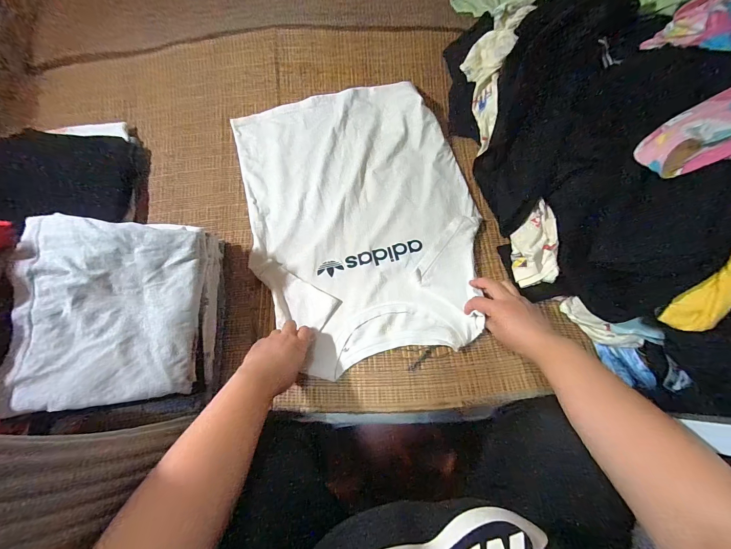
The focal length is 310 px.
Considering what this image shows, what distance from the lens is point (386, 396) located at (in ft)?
1.494

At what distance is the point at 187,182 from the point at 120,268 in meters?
0.275

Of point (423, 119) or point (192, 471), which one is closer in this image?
point (192, 471)

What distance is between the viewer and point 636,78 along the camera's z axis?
44.4 centimetres

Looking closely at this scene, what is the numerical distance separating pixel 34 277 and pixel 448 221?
1.913ft

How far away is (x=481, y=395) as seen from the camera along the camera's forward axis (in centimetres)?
44.8

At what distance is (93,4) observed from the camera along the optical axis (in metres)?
0.779

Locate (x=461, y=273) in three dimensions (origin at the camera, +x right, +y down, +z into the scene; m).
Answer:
(0.163, -0.002, 0.528)

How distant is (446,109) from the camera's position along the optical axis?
64.7cm

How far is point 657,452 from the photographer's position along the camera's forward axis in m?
0.267

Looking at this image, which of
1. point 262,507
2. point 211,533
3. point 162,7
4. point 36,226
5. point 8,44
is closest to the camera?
point 211,533

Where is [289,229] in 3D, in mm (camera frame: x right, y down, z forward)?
(-139, -83, 572)

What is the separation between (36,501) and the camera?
0.227 m

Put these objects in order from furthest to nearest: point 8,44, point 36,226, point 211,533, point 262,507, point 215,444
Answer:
point 8,44
point 36,226
point 262,507
point 215,444
point 211,533

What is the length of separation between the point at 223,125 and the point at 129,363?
0.491 m

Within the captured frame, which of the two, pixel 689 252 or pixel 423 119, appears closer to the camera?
pixel 689 252

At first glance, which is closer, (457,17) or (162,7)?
(457,17)

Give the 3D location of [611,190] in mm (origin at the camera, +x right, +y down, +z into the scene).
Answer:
(356, -121, 450)

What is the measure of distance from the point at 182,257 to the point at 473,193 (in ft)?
1.661

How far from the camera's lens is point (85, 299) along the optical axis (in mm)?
378

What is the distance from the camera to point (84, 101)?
2.140 ft

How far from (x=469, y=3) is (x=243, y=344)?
0.894 meters

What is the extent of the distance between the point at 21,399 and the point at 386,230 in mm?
519
